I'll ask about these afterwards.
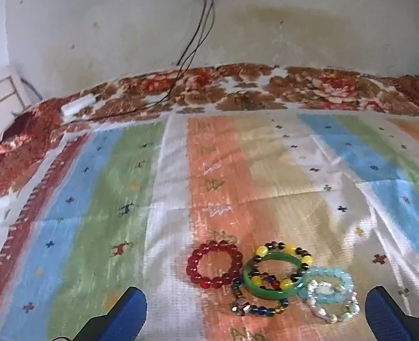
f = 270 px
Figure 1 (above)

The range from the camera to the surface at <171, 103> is 0.893 m.
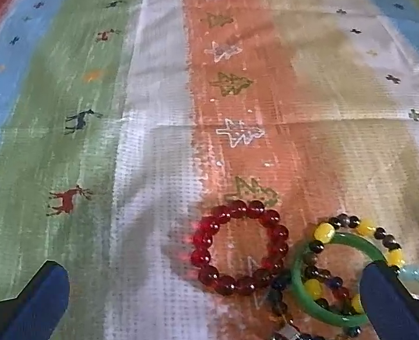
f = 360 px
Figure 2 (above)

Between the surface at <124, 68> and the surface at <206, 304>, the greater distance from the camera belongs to the surface at <124, 68>.
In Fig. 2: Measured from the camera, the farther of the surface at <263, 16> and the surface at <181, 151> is the surface at <263, 16>.
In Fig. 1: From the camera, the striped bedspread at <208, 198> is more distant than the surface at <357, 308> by 0.209 m.
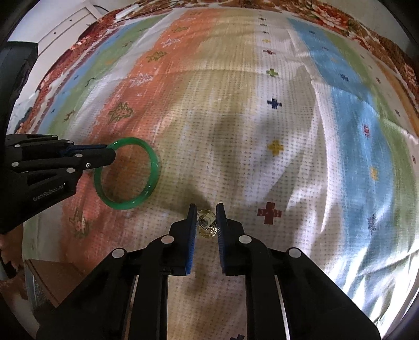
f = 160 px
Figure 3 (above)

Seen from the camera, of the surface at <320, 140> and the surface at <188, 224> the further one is the surface at <320, 140>.
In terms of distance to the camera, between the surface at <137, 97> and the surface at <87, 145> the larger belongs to the surface at <137, 97>.
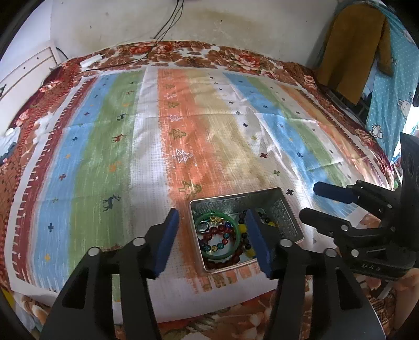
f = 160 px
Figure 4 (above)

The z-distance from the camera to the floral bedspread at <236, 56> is 0.832 m.
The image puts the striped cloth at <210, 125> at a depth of 0.404 m.
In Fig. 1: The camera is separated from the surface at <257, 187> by 0.450 m.
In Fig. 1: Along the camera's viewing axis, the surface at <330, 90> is 0.923 m out.
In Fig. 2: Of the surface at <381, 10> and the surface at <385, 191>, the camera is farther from the surface at <381, 10>.
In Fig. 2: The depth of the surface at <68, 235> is 0.241 m.
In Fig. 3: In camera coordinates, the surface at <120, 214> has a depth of 0.134 m.
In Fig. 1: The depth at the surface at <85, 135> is 0.747 m.
